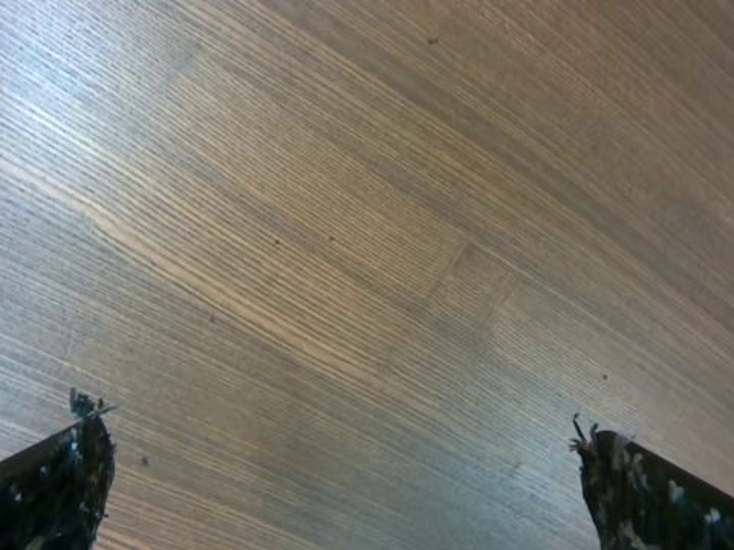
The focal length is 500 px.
* **depth to the point at <130, 365>:** 23.3 cm
* **the point at <164, 236> depth:** 23.1 cm
* **straight-line distance the point at <520, 482> to the point at <730, 381>:** 15.9 cm
* **the point at <303, 381> depth (from camera):** 25.5 cm
* **the point at <520, 482> depth value:** 29.4 cm
* **depth gap the point at <730, 381> vs the point at <162, 231>:** 9.6 cm
* **the point at <12, 500> distance to camera:** 6.7 cm
